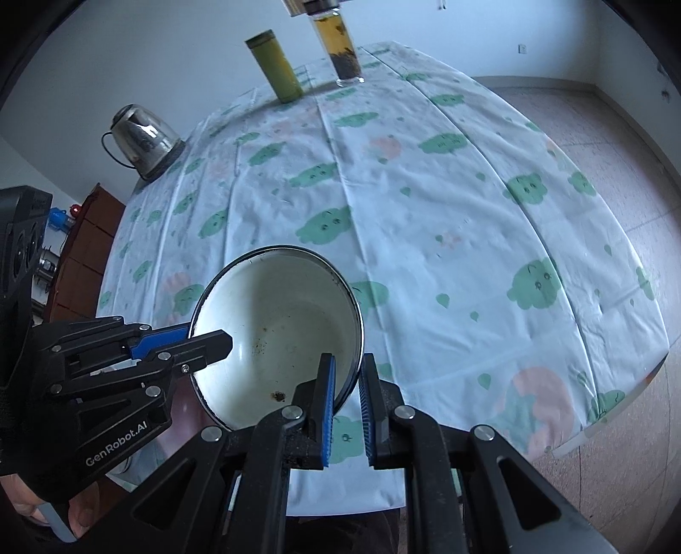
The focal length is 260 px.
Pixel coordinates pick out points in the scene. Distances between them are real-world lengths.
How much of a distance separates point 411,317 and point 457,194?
0.144 m

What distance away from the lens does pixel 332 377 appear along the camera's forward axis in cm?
10.3

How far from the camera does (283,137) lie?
38.6cm

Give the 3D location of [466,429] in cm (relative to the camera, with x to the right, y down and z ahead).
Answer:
(9.7, 10.7, 17.1)

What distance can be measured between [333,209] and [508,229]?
19.1 cm

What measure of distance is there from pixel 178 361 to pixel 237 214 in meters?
0.278

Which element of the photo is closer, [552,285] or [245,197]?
[552,285]

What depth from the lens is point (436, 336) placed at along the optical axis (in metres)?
0.206

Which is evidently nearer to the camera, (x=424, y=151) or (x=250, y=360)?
(x=250, y=360)

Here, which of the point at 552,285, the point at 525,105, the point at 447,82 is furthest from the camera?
the point at 447,82

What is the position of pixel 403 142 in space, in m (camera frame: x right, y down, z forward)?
(0.079, -0.200, 0.300)

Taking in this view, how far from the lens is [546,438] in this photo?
0.143 metres

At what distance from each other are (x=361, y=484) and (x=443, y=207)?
0.898 feet

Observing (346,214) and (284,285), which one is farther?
(346,214)

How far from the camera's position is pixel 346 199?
0.942 ft

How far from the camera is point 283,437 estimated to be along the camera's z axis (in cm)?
6.7

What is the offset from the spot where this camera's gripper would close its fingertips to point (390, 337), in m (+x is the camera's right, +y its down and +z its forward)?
(0.038, 0.001, 0.088)

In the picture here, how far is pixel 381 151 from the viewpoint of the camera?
0.303 m

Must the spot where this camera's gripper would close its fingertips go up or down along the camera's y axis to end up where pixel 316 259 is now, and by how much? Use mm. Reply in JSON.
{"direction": "up", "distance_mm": 55}

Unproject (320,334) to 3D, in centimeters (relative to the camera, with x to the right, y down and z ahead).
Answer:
(-1.4, 2.5, 16.1)

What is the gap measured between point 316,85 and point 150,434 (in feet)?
2.151

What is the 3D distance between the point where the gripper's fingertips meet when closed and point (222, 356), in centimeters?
7.5

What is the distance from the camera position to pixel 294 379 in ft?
0.523

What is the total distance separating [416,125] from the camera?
0.308 metres

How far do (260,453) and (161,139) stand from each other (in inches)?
31.47

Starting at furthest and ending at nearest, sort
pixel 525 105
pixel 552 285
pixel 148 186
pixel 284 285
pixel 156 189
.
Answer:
pixel 148 186 > pixel 156 189 > pixel 525 105 > pixel 552 285 > pixel 284 285

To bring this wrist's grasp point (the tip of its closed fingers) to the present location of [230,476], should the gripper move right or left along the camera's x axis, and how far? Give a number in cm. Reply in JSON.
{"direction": "left", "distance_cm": 3.5}
